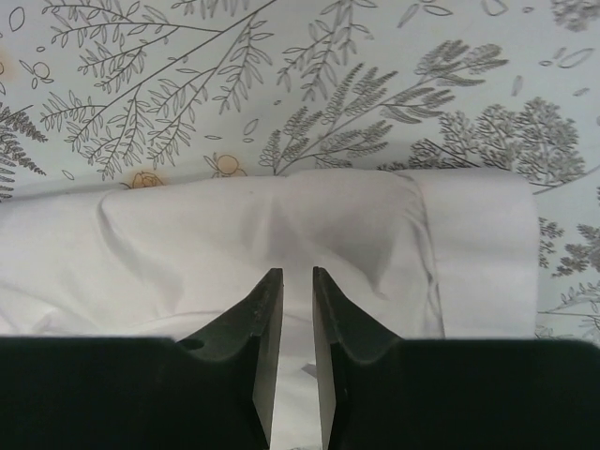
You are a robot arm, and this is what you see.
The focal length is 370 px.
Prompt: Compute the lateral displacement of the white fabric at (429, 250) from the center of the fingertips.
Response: right: 60 mm

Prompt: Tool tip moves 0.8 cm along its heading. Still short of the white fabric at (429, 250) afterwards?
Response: yes

